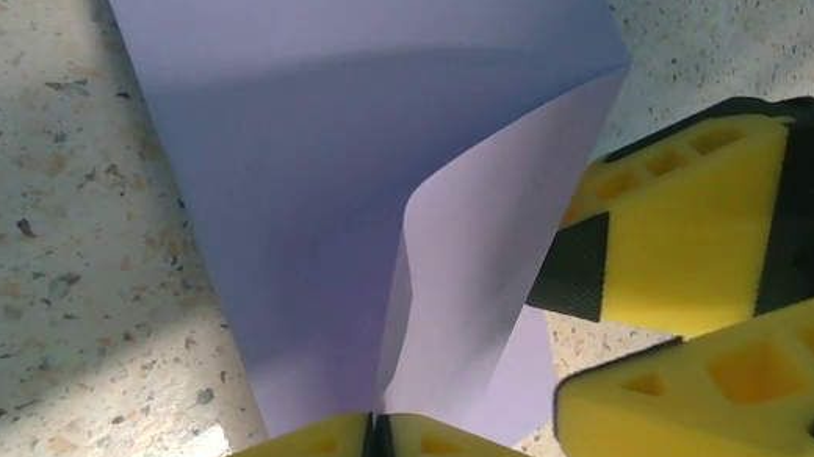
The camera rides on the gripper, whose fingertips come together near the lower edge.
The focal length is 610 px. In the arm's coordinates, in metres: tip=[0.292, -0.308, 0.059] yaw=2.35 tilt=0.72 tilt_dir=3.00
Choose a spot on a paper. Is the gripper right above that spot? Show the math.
Paper: pixel (379, 57)
Spot straight below the gripper: (256, 366)
Gap right in the image ≈ 0.030 m
Gap up in the image ≈ 0.069 m
Image right, in the arm's axes = (cos(yaw), sin(yaw)) = (cos(2.35), sin(2.35)) = (-0.703, 0.711)
Image up, in the arm's axes = (-sin(yaw), cos(yaw)) = (-0.711, -0.703)
Move = gap right × image right + gap up × image up = 0.030 × (-0.703, 0.711) + 0.069 × (-0.711, -0.703) = (-0.070, -0.027) m
New position = tip + move = (0.292, -0.308) + (-0.070, -0.027) = (0.222, -0.335) m
Length of the move = √((-0.070)² + (-0.027)²) = 0.075 m
Lined up (within 0.02 m)? 0.075 ≥ 0.02, so no
